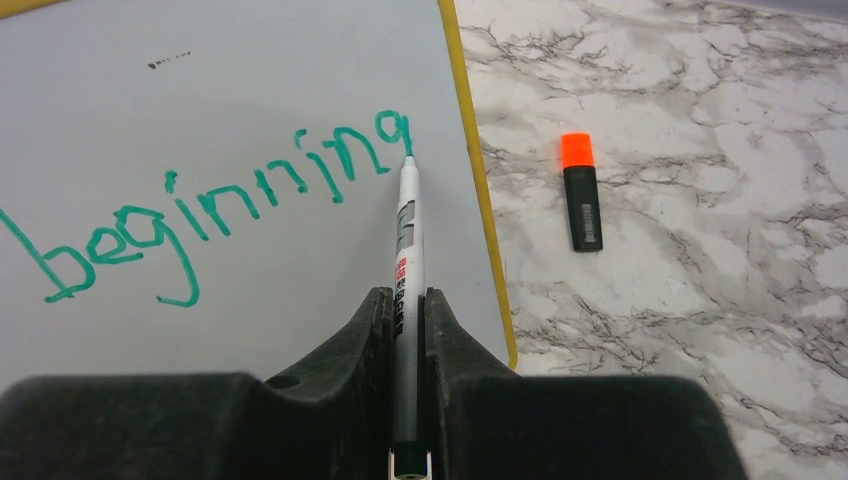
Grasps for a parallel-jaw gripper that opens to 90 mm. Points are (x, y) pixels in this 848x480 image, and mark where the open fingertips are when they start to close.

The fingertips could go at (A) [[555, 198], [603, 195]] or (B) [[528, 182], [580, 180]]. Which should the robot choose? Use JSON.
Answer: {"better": "A", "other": "finger_hits_object"}

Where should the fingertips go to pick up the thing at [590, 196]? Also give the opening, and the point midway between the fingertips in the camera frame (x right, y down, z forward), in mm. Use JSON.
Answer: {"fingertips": [[552, 193], [605, 193]], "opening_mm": 46, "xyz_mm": [130, -43, 376]}

